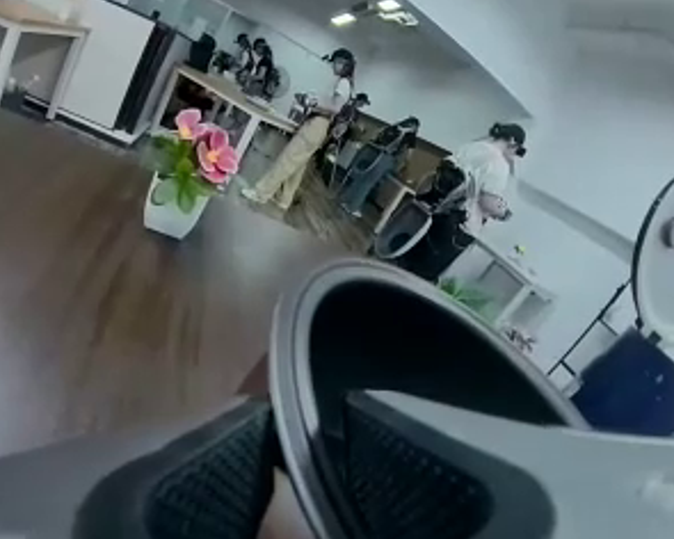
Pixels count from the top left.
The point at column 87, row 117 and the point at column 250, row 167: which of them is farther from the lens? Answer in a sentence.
In this photo, of the point at column 87, row 117 and the point at column 250, row 167, the more distant one is the point at column 250, row 167.
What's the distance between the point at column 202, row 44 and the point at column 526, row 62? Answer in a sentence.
Going straight from the point at column 202, row 44 to the point at column 526, row 62 covers 3.42 m.
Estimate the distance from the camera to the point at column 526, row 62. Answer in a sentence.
Relative to the camera, the point at column 526, row 62 sits at a depth of 2.79 m.
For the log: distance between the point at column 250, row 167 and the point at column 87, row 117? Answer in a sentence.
The point at column 250, row 167 and the point at column 87, row 117 sit about 1.88 m from each other.
